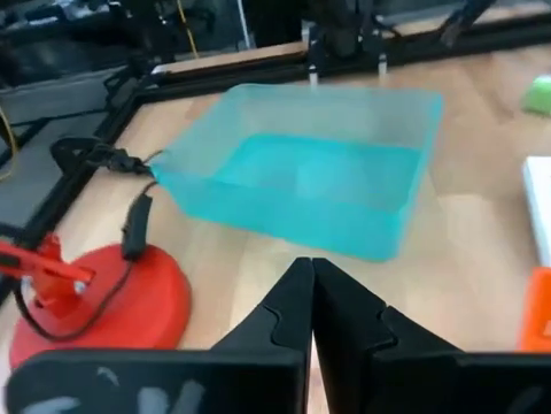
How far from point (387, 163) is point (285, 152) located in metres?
0.125

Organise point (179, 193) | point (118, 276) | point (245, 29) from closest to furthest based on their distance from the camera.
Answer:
point (118, 276)
point (179, 193)
point (245, 29)

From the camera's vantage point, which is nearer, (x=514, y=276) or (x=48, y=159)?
(x=514, y=276)

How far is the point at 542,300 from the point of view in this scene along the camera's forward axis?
0.731ft

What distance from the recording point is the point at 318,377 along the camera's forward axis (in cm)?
25.2

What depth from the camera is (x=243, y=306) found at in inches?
12.14

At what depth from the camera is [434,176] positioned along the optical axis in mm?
379

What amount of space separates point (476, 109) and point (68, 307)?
19.15 inches

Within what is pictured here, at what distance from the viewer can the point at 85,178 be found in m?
0.499

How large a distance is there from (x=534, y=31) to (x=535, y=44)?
0.064ft

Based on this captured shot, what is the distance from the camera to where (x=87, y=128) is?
2.565 metres

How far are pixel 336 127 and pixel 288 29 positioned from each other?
1.786ft

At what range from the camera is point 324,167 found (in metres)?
0.425

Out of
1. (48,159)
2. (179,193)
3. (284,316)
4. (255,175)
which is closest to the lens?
(284,316)

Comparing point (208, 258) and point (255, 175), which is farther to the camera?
point (255, 175)

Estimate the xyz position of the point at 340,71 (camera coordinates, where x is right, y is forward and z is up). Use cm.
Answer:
(10.2, 58.1, 21.1)

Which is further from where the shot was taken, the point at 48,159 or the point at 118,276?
the point at 48,159

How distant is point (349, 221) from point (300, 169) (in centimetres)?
15.3

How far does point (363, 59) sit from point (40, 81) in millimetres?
3629

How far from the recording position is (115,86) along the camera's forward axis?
2980 mm

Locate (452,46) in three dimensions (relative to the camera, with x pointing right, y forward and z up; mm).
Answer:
(269, 558, 243)

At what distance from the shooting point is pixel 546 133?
1.298 ft

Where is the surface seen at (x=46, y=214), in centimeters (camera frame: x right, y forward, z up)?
(-27.0, 43.7, -0.9)
